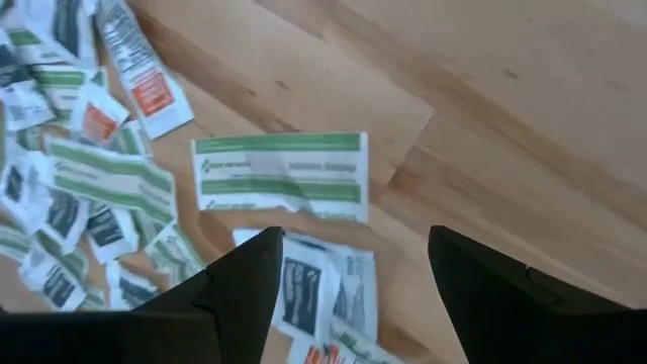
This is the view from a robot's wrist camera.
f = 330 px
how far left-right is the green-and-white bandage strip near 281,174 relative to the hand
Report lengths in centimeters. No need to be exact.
left: 3
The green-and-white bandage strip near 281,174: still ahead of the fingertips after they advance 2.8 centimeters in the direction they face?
yes
